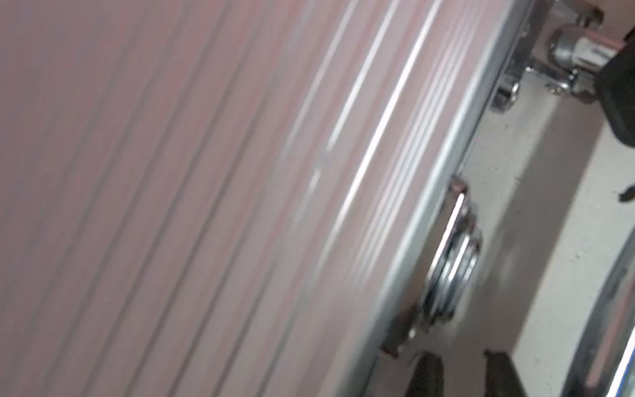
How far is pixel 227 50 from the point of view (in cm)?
6.9

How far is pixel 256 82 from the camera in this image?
0.224ft

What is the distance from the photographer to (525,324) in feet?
0.37

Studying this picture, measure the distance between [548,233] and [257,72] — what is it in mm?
81

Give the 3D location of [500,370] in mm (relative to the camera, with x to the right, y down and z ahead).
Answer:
(34, 30, 86)

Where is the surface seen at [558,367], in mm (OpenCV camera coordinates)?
(59, 39, 110)

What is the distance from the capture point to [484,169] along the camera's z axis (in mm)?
113

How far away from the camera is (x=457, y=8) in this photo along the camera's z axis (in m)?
0.06

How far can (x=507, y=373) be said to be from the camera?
0.09 meters

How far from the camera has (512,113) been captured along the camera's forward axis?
0.361 ft

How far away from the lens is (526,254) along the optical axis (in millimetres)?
111

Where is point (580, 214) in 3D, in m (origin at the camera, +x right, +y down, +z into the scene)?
(0.065, 0.005, 0.106)

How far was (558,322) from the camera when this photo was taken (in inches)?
4.32
